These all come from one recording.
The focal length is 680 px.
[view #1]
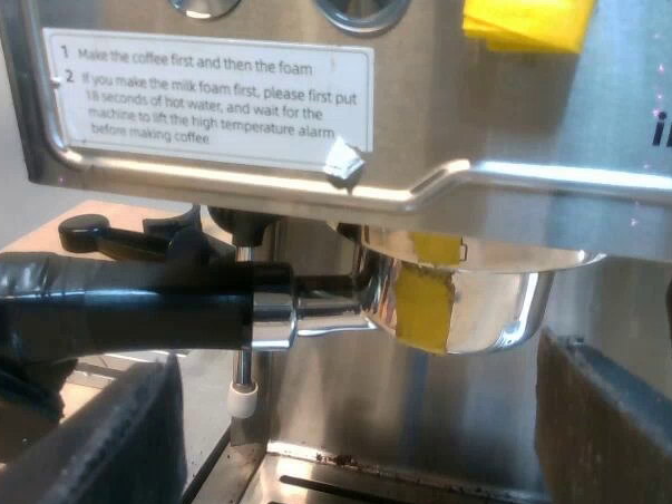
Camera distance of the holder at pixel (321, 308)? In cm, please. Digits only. 21.1
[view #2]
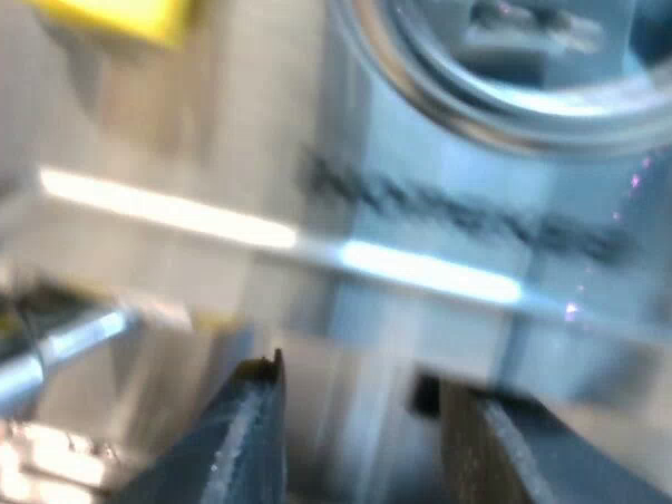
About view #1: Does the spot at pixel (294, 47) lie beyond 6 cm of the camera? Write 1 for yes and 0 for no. 1
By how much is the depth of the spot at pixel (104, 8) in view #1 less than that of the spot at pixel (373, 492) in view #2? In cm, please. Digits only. 12.9
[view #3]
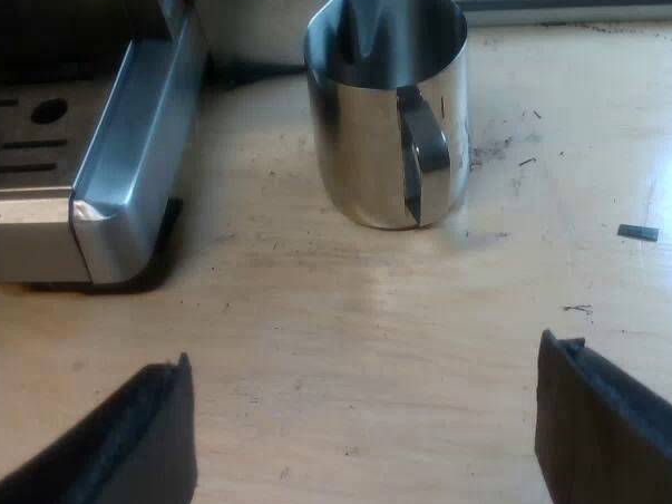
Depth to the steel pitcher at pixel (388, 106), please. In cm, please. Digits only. 28.0
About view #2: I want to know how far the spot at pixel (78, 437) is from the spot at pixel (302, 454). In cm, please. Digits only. 9.2
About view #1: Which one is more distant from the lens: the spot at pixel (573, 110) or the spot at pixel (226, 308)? spot at pixel (226, 308)
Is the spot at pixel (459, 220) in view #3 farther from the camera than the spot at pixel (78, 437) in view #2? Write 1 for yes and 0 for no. 1
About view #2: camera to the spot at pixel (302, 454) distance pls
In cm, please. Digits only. 27.2
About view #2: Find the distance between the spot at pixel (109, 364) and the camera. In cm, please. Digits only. 26.4
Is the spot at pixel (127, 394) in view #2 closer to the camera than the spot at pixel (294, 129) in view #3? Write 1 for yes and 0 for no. 1
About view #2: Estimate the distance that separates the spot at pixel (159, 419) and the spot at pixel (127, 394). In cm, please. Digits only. 1.6
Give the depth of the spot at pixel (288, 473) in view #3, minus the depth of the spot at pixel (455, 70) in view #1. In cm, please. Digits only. 14.7
